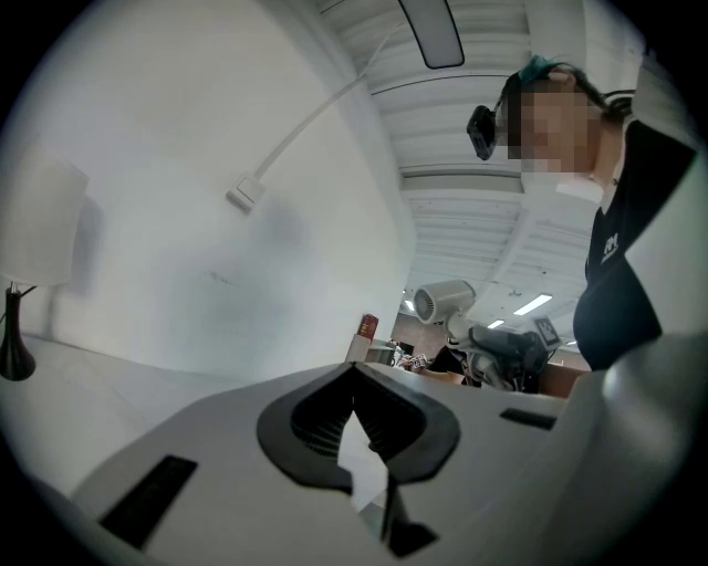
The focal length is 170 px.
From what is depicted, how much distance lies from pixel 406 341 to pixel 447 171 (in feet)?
18.110

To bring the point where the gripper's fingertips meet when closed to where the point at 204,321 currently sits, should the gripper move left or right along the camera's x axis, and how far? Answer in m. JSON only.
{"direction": "left", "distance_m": 0.452}

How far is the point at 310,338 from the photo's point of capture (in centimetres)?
80.3

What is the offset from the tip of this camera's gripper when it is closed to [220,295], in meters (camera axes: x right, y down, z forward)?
(-0.412, -0.011, 0.324)

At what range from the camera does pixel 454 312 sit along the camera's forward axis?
0.900 feet

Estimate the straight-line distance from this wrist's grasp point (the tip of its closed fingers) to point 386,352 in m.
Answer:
1.578

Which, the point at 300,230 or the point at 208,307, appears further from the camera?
the point at 300,230

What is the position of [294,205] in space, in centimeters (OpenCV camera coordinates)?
(-22.9, -30.4, 60.5)

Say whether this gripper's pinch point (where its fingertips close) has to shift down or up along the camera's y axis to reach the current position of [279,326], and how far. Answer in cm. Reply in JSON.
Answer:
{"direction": "down", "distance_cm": 12.9}

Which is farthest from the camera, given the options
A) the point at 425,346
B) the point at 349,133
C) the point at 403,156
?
the point at 425,346

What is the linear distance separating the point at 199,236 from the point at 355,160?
2.934 ft

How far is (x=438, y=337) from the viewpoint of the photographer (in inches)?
206.22

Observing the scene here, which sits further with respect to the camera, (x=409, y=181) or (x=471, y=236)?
(x=471, y=236)

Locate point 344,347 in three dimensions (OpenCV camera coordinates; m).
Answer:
(-0.057, 0.449, 1.094)

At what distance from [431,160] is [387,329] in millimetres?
1776

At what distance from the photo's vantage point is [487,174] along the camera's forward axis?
3.638 feet

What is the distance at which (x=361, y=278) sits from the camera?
1130mm

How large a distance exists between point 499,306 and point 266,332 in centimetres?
463.8

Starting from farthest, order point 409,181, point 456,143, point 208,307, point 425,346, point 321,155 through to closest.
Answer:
point 425,346 → point 409,181 → point 456,143 → point 321,155 → point 208,307

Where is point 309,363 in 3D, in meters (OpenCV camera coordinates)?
(-0.231, 0.430, 0.817)

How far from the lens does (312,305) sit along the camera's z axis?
782mm

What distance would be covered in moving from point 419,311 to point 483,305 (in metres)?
4.397

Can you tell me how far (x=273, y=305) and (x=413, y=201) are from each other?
1.862 meters

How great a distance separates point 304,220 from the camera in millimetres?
661

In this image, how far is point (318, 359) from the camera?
2.873 ft

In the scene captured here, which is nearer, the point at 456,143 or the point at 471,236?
the point at 456,143

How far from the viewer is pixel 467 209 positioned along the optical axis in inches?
61.65
